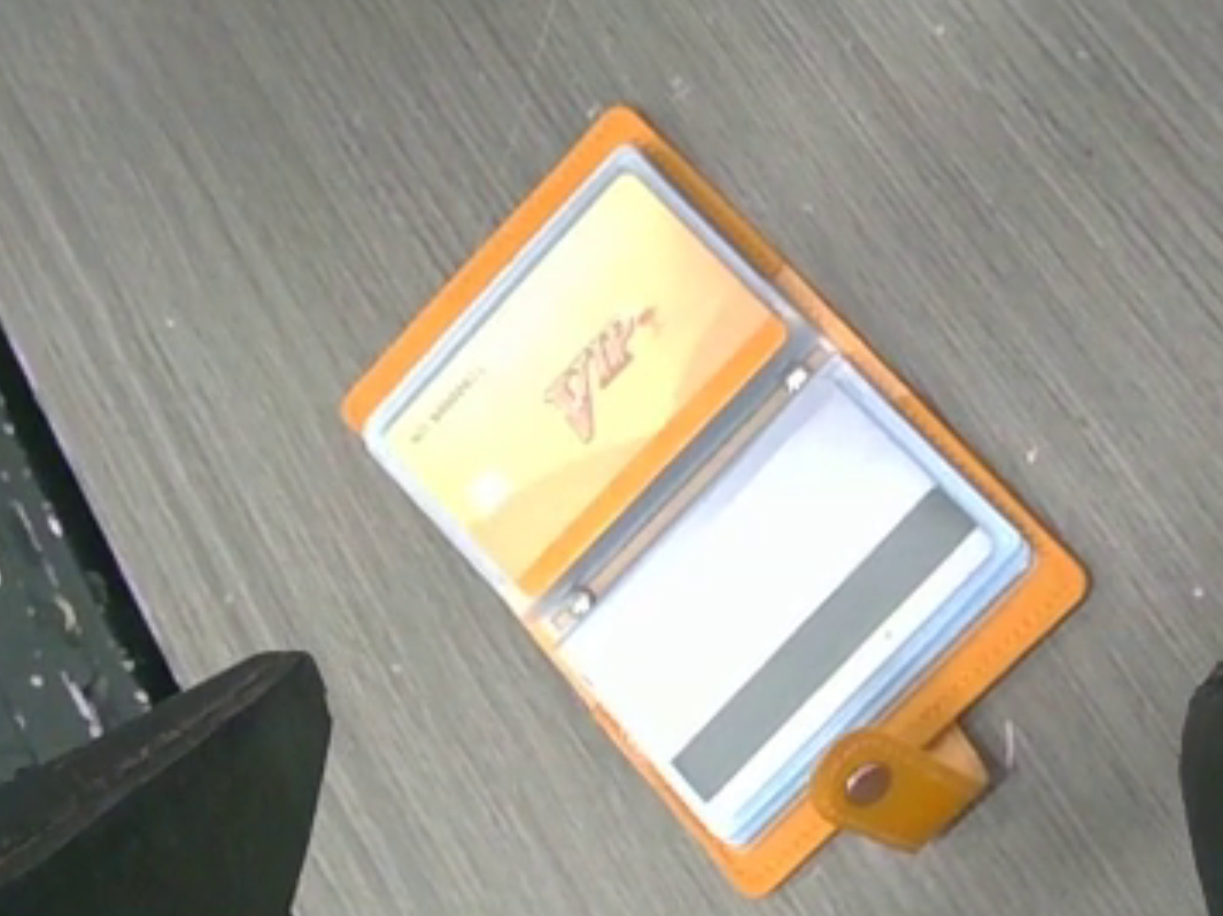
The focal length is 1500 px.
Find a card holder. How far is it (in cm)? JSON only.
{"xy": [763, 559], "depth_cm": 32.6}
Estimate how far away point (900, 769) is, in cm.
29.4
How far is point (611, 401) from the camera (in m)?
0.34
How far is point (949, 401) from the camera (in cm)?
32.7
